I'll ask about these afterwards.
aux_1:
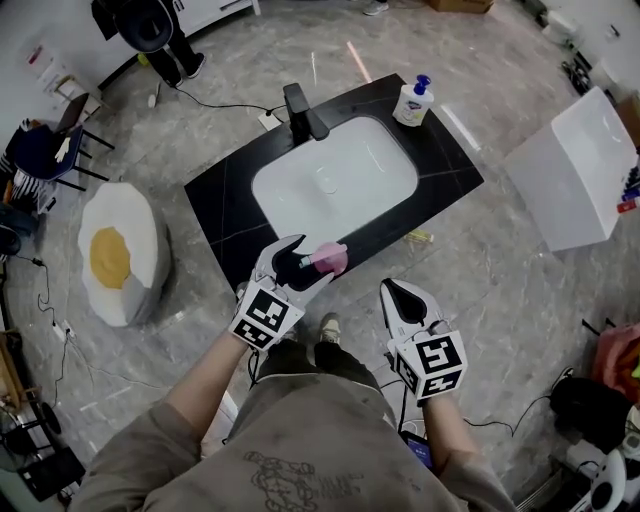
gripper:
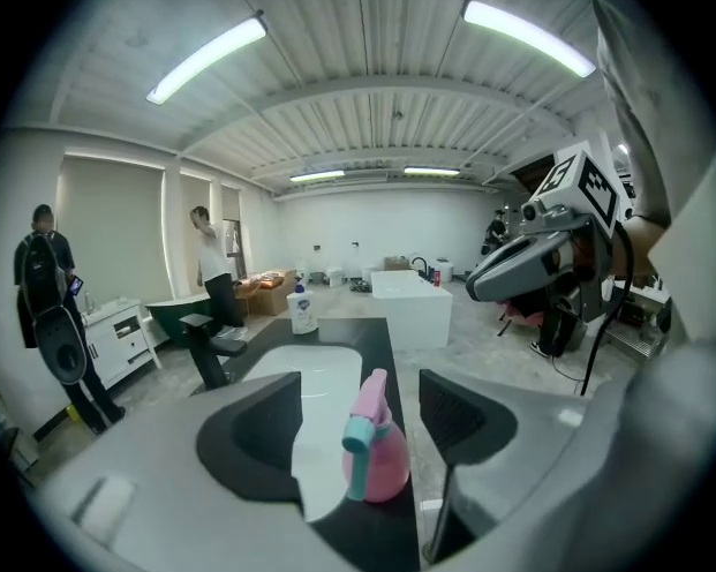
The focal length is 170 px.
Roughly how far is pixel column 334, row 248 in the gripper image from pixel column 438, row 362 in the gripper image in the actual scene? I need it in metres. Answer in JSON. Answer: {"estimate_m": 3.89}
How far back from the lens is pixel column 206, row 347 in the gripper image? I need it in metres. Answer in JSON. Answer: {"estimate_m": 0.29}
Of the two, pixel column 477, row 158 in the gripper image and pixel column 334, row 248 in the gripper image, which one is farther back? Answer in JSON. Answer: {"estimate": "pixel column 334, row 248 in the gripper image"}
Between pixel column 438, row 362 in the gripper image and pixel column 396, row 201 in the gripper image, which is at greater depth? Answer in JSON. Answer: {"estimate": "pixel column 396, row 201 in the gripper image"}
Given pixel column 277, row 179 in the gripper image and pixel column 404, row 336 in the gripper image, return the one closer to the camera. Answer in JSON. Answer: {"estimate": "pixel column 404, row 336 in the gripper image"}
